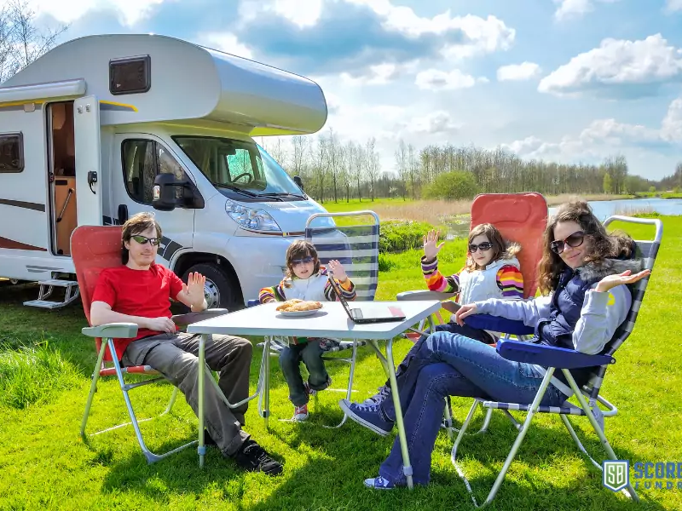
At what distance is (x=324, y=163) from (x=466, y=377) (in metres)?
30.7

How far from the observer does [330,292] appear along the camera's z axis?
409 centimetres

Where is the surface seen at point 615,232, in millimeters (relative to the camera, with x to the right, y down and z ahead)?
(1289, -110, 2979)

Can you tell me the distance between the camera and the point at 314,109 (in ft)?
23.8

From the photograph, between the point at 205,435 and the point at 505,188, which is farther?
the point at 505,188

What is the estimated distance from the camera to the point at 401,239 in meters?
13.5

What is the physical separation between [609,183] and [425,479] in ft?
158

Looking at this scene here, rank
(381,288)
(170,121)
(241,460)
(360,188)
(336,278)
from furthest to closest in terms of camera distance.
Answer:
(360,188), (381,288), (170,121), (336,278), (241,460)

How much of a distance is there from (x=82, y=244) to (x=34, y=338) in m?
2.81

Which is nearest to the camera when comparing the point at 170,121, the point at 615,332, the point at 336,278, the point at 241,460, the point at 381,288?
the point at 615,332

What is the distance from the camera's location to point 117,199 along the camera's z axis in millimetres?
6590

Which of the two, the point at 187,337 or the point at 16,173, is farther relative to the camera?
the point at 16,173

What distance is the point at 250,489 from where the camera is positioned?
3055 mm

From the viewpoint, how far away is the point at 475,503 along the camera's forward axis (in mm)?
2819

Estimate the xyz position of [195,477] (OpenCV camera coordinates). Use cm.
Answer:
(-74, 112, 319)

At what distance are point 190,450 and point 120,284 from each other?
1.04m

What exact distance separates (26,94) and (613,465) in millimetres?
6475

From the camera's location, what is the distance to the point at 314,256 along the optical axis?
4.11m

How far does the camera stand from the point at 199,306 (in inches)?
156

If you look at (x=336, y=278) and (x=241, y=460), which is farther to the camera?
(x=336, y=278)

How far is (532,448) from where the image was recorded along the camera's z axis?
135 inches

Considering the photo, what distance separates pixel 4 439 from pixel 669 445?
3.74m

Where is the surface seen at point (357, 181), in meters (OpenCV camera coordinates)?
(0.93, -4.15, 35.52)
